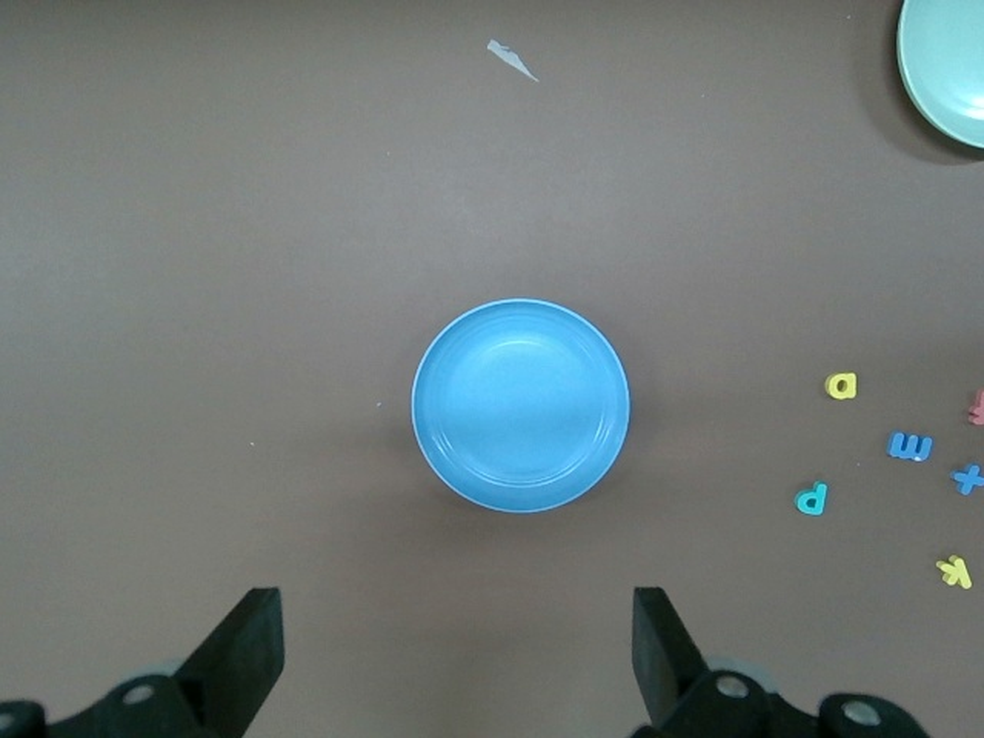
Prompt: Find the left/right offset of the blue plate seen at 520,388 relative to the tips of the gripper. Use meters.
Response: right 0.032

Prompt: depth from camera for the blue plate seen at 520,388
Use meters. Digits only.
Response: 0.555

Prompt: As seen by the hand camera, should the hand move up or down to line up on the blue plate seen at 520,388?
Response: up

